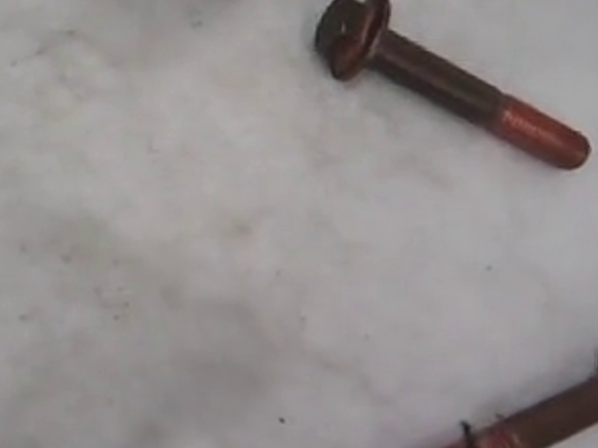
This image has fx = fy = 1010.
| depth at the spot at (66, 244) (centimeters) | 19.7 |
| depth to the spot at (470, 91) (centimeters) | 23.4 |
| nearer of the spot at (467, 43) and the spot at (29, 166) | spot at (29, 166) |
| viewer distance to the spot at (152, 266) (centimeters) | 20.4 |
